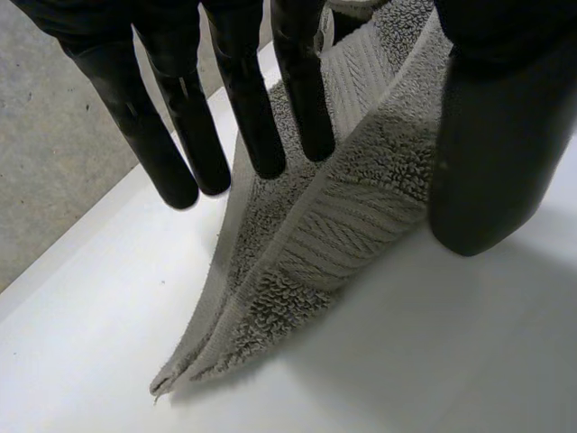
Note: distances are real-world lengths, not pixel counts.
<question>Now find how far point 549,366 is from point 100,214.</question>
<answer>47.1 centimetres</answer>
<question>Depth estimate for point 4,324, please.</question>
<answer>36.9 centimetres</answer>
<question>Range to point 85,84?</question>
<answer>47.8 centimetres</answer>
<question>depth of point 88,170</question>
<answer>51.0 centimetres</answer>
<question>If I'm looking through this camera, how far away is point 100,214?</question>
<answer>45.2 centimetres</answer>
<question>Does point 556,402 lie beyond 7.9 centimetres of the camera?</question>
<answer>Yes</answer>
